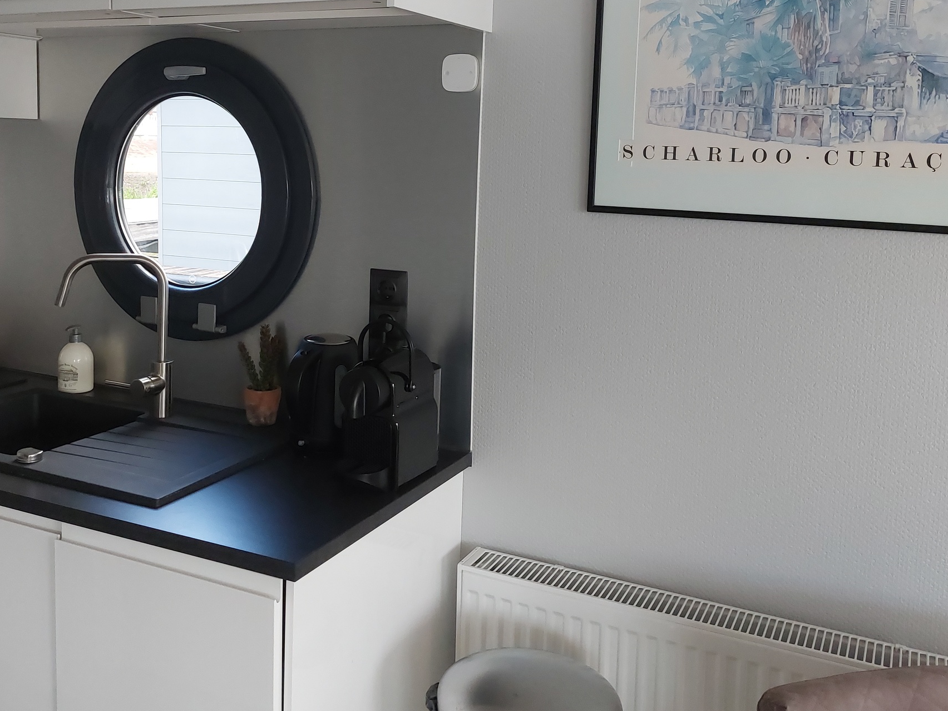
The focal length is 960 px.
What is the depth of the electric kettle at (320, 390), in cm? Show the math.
Opposite edges: (330, 332), (303, 445)
Real size ≈ 23.7 cm
Apparent size = √((330 − 303)² + (445 − 332)²) = 116 px
Depth = focal length × real size ÷ apparent size = 960 × 23.7 ÷ 116 = 196.1 cm
